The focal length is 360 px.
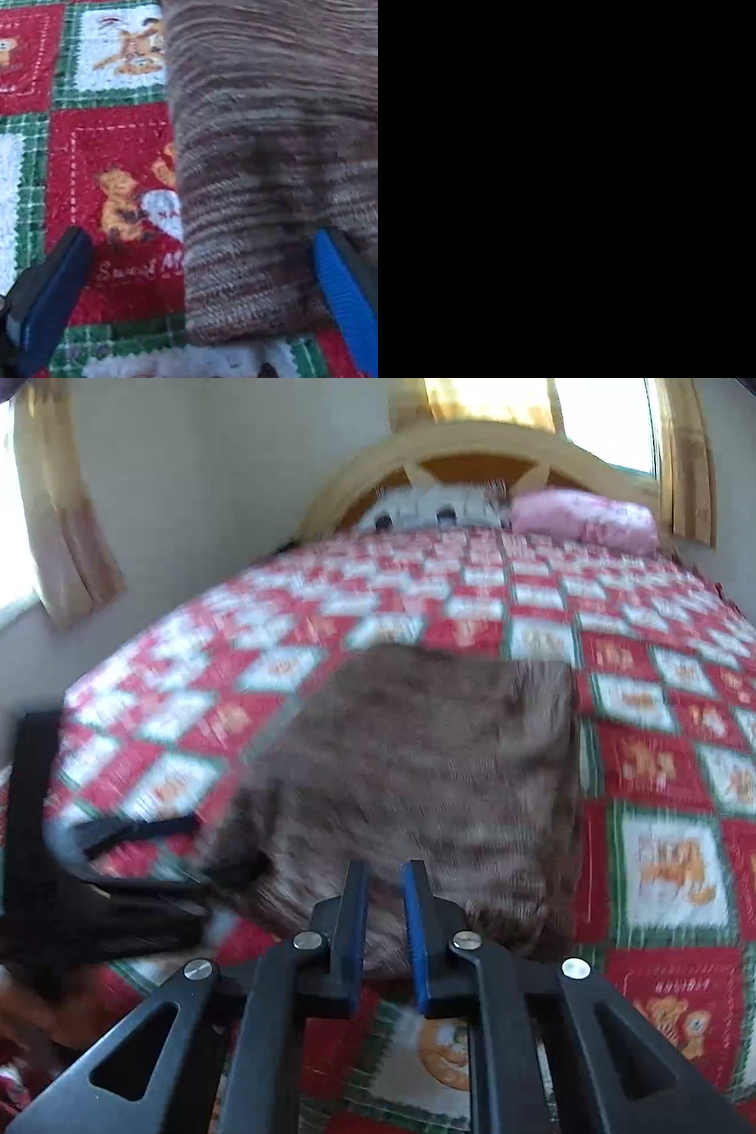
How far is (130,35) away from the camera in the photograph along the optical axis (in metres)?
0.177

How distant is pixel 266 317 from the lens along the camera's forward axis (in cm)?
10.1

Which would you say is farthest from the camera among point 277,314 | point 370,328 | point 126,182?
point 126,182

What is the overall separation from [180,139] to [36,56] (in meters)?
0.100

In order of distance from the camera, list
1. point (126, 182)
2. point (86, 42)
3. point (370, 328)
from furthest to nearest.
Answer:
point (86, 42) > point (126, 182) > point (370, 328)

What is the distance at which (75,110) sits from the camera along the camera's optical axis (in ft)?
0.477

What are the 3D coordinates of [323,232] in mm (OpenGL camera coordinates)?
(41, -14, -104)

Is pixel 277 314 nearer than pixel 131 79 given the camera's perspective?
Yes

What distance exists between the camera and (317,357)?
104 mm

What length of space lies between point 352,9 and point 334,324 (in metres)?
0.181

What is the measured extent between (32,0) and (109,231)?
0.161 meters

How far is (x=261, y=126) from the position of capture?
0.374ft

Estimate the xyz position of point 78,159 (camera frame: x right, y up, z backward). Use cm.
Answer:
(-4.3, 1.1, -13.4)

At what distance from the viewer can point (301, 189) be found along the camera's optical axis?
0.115 metres

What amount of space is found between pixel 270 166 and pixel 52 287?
0.074 metres

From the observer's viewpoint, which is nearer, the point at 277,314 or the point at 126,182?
the point at 277,314

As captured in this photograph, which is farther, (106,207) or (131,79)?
(131,79)

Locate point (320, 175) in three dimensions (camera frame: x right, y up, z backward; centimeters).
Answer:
(4.5, 0.4, -11.8)

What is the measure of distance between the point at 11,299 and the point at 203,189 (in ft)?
0.208

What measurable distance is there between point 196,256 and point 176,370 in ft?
0.119

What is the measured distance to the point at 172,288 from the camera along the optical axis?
0.114m

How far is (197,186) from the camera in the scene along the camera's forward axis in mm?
110

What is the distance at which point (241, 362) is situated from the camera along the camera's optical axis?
0.335ft
